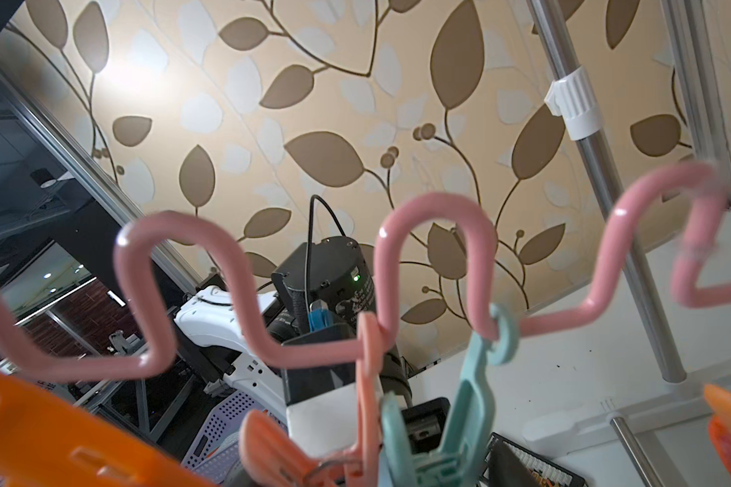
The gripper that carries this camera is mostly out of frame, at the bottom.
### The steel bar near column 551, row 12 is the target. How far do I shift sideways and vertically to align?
Right by 13.0 cm; up by 14.4 cm.

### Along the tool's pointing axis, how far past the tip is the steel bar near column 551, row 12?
25.4 cm.

